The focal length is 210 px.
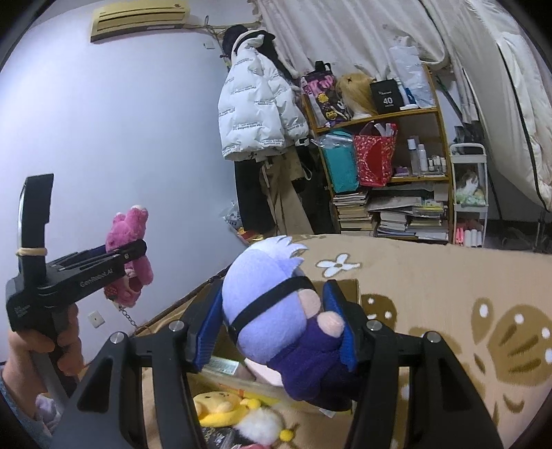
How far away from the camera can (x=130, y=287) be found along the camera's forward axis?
187 millimetres

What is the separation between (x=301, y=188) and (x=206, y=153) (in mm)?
650

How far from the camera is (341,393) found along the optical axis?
7.1cm

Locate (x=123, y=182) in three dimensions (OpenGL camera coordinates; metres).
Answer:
(-0.837, 0.255, -0.939)

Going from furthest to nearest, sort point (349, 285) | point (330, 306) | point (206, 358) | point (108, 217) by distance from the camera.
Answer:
1. point (108, 217)
2. point (349, 285)
3. point (330, 306)
4. point (206, 358)

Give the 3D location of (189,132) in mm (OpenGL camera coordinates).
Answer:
(-541, 612, -1173)

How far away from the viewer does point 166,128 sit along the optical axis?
1067 mm

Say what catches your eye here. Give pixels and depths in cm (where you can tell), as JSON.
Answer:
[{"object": "plush doll", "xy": [266, 311], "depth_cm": 8.6}, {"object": "yellow plush", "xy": [221, 408], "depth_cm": 16.1}, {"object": "white fluffy toy", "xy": [262, 425]}]

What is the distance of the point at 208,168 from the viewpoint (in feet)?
4.209

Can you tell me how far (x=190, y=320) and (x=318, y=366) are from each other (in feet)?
0.191

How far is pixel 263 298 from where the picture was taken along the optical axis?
88 millimetres

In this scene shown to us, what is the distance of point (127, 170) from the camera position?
3.103ft

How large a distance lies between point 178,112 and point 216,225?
79.4cm

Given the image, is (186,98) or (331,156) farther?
(186,98)

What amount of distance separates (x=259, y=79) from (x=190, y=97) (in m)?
0.569

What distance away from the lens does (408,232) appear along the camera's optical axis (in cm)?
99.0

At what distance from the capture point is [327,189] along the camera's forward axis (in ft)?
4.073

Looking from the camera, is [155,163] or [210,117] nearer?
[155,163]
